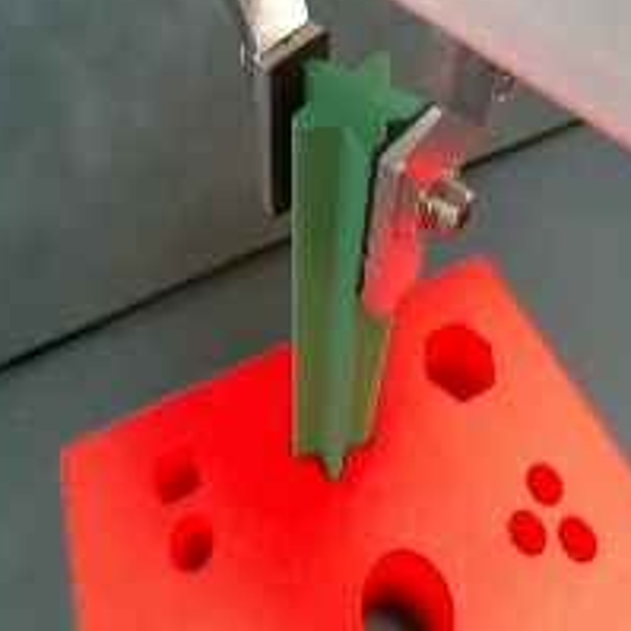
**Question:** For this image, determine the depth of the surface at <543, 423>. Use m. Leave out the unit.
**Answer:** 0.229

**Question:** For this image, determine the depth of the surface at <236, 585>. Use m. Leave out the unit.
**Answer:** 0.193

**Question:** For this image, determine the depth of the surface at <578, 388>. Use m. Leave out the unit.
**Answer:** 0.300

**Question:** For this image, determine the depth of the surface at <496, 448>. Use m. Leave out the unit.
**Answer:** 0.223

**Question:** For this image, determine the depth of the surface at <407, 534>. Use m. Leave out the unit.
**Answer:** 0.203

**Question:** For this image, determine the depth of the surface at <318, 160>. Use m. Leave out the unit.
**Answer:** 0.129

